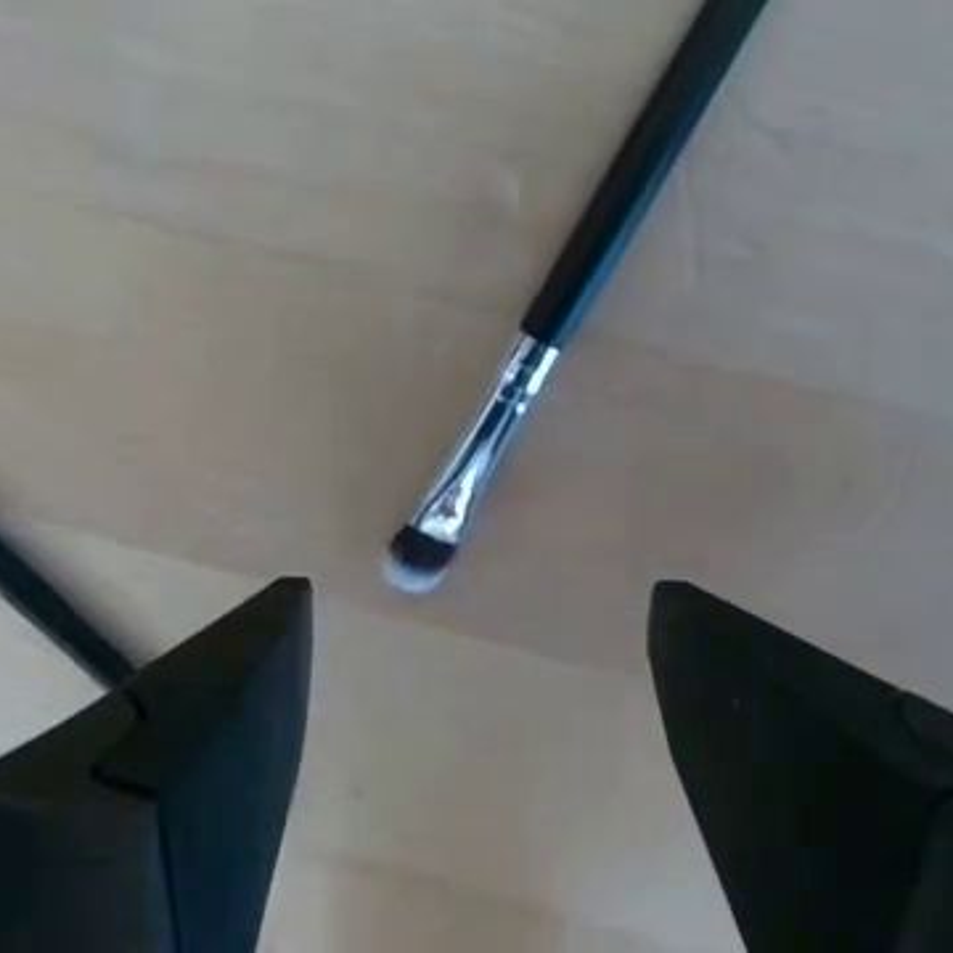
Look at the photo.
gap between jaw tips and the thin dark paintbrush at (586, 252)? Answer in a sentence.
From the fingertips, the distance to the thin dark paintbrush at (586, 252) comes to 4.6 cm.
